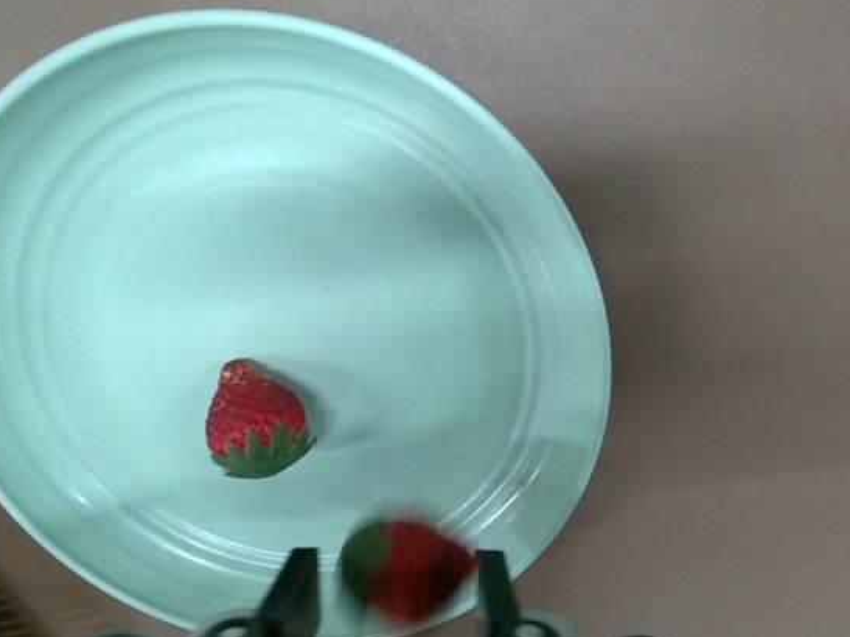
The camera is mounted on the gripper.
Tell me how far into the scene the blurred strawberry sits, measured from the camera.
About 152 millimeters
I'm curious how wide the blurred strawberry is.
About 31 millimeters
